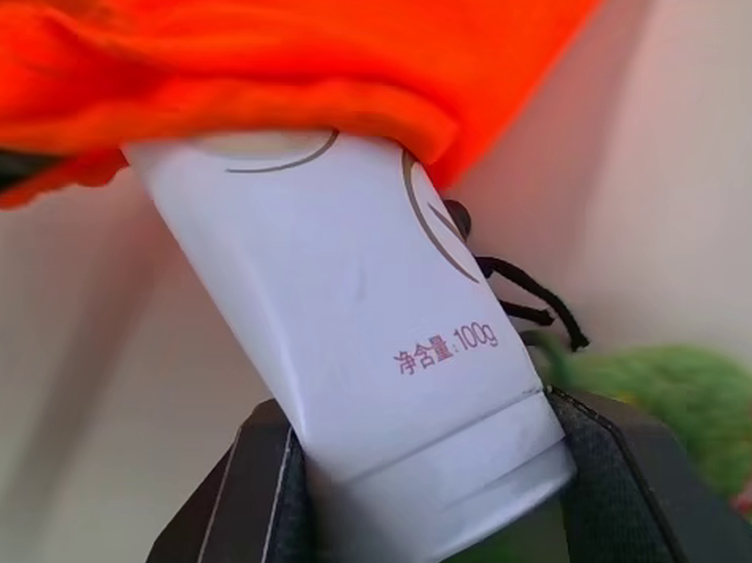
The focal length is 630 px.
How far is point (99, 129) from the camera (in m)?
0.088
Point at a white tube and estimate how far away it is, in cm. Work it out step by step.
Position in the image: (327, 252)
Edges: (271, 133), (464, 547)
Apparent size = √((464 - 271)² + (547 - 133)²) = 457 px
Real size ≈ 6.3 cm
Distance = focal length × real size / apparent size = 630 × 6.3 / 457 = 8.7 cm
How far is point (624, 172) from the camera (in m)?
0.137
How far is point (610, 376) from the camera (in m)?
0.110
